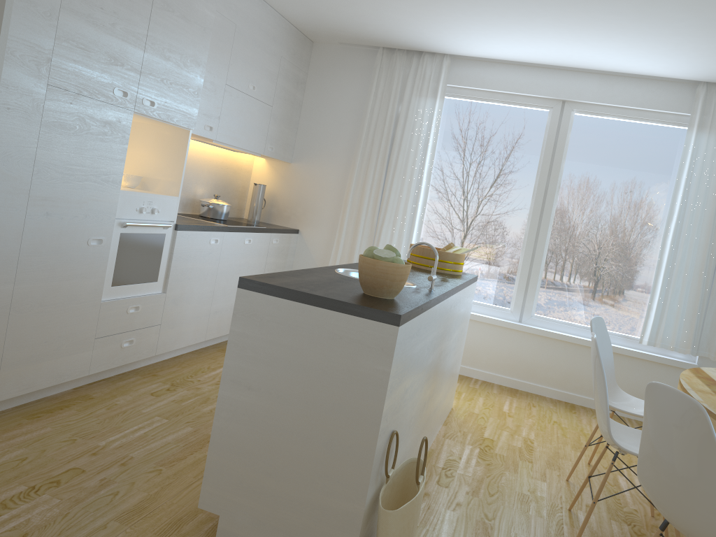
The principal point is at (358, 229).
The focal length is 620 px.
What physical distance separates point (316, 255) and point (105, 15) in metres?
3.17

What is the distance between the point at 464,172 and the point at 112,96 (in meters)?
3.20

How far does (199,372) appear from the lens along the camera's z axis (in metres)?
4.09

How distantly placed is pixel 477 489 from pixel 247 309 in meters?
1.66

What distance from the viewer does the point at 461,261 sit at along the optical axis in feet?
13.3

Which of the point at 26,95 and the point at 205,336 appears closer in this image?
the point at 26,95

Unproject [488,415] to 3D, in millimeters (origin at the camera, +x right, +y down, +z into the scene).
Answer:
(911, 1301, 4323)

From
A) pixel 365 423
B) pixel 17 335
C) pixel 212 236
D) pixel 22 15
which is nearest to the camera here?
pixel 365 423

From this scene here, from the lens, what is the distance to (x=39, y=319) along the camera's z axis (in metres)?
2.95

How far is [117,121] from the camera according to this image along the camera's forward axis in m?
3.20

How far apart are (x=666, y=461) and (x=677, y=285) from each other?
322cm

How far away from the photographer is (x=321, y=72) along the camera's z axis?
228 inches

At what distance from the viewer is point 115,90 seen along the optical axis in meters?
3.14

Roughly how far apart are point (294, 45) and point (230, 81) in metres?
1.11

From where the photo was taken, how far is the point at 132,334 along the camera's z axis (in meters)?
3.67

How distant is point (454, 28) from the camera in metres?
4.61

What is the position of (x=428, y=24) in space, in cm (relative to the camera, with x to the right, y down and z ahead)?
(52, -153, 462)

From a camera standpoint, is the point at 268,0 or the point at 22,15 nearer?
the point at 22,15

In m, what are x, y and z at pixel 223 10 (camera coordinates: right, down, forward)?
(-0.93, -1.52, 4.29)

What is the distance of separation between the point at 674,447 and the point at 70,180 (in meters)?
2.74

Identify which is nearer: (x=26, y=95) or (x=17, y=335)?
(x=26, y=95)

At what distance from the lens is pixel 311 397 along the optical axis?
6.93 feet

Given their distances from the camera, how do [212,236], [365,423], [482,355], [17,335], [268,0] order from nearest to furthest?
[365,423] → [17,335] → [212,236] → [268,0] → [482,355]
